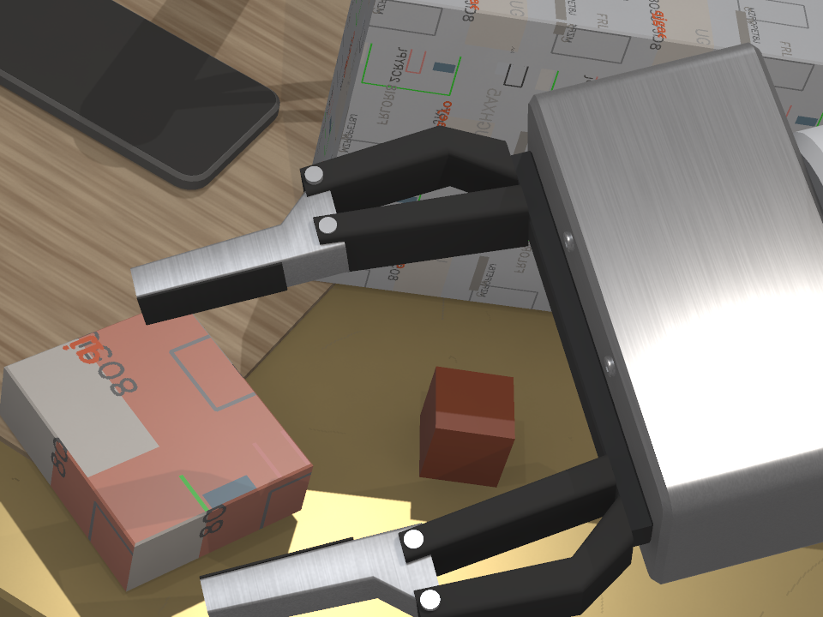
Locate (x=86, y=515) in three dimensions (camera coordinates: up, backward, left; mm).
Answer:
(-74, -781, 116)

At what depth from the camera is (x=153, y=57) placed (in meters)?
0.951

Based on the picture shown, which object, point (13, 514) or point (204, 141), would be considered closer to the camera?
point (13, 514)

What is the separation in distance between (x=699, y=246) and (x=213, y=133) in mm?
445

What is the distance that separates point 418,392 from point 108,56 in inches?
8.25

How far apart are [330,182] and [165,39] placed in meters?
0.432

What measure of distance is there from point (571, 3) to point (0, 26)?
0.276m

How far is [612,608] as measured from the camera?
2.683 feet

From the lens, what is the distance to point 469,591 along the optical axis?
0.497 m

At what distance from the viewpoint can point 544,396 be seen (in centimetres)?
88.1

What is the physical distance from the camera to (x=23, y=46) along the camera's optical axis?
3.081 feet

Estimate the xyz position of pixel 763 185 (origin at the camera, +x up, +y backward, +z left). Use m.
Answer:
(0.029, -0.519, -0.083)

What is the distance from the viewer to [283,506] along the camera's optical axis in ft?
2.635

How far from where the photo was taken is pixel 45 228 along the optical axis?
2.897ft

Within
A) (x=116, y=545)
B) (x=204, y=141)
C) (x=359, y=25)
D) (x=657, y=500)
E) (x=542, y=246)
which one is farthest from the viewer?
(x=204, y=141)

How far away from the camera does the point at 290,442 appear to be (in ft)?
2.619

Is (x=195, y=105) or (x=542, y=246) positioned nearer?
(x=542, y=246)
